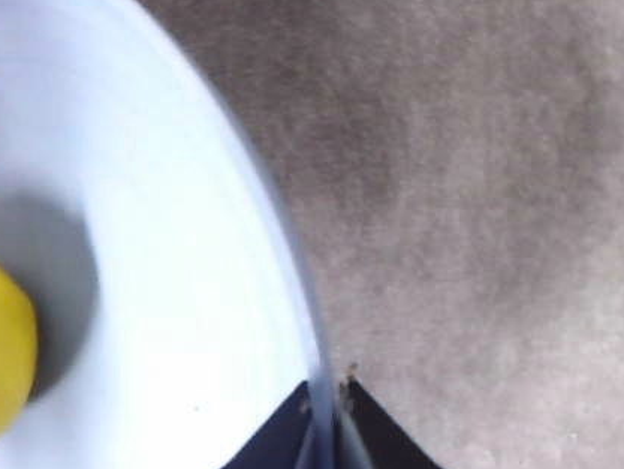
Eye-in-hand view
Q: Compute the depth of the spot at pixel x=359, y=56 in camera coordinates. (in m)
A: 0.22 m
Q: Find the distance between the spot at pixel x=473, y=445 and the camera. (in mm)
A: 206 mm
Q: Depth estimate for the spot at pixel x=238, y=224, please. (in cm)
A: 14 cm
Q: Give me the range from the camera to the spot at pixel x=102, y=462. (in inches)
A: 7 in
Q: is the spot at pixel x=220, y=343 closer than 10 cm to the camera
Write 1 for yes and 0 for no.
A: 0
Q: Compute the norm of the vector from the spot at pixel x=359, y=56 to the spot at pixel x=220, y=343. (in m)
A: 0.11 m
